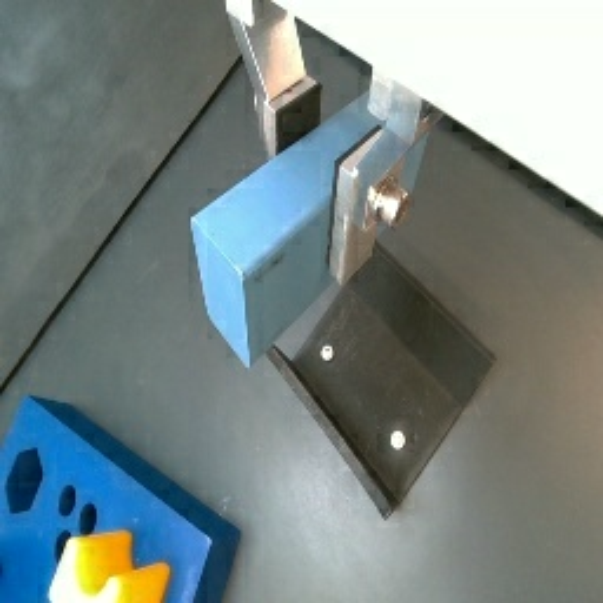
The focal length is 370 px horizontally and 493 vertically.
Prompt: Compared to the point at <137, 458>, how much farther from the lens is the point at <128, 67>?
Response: 5.6 cm

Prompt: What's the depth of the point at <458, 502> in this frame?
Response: 26.2 cm

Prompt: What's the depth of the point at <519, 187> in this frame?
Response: 30.4 cm

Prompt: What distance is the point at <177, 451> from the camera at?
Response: 34.1 cm

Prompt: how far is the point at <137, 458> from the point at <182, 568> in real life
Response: 11.2 cm

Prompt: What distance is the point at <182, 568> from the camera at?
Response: 26.1 cm

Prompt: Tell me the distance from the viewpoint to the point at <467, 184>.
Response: 31.8 cm

